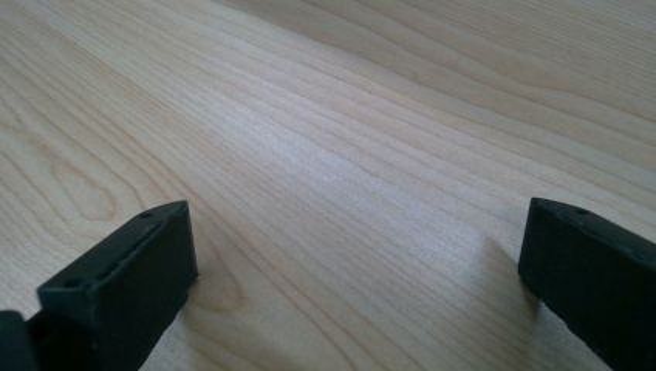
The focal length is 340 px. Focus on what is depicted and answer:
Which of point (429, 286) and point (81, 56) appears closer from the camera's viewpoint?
point (429, 286)

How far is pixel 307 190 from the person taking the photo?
113 mm

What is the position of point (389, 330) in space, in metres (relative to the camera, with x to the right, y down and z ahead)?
(0.018, 0.041, 0.096)

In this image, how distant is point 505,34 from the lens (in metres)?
0.146

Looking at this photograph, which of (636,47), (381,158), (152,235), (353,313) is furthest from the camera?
(636,47)

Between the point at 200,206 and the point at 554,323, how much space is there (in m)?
0.114

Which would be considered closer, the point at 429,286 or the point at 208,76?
the point at 429,286

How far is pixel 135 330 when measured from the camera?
0.201 ft

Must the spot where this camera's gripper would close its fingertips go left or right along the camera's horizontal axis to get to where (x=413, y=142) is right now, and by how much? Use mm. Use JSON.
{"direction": "right", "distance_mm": 22}

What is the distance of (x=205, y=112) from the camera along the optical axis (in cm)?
12.6

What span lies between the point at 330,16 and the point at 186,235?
0.117 metres

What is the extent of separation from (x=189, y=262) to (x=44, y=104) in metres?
0.100

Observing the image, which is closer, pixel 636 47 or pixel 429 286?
pixel 429 286

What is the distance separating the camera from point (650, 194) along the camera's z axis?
0.377 feet

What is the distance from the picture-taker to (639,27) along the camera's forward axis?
14.9cm

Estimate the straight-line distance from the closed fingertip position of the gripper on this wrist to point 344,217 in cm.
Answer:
0.6

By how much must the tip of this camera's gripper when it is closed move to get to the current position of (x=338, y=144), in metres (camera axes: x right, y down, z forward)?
(-0.005, -0.021, 0.009)

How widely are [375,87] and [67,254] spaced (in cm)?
11.9

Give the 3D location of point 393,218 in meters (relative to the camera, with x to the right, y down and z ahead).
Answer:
(0.022, 0.011, 0.110)

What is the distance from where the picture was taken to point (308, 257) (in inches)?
4.09

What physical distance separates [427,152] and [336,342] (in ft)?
0.230

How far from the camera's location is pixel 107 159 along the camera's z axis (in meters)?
0.117

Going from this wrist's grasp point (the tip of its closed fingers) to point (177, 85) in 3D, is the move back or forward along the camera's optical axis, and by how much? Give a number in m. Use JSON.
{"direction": "forward", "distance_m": 0.019}

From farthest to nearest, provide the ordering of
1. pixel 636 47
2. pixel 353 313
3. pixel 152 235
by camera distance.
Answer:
pixel 636 47 → pixel 353 313 → pixel 152 235

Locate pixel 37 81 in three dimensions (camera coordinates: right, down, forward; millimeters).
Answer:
(-114, -41, 131)

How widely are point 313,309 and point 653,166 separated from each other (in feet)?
0.426

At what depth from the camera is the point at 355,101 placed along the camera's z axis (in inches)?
5.09
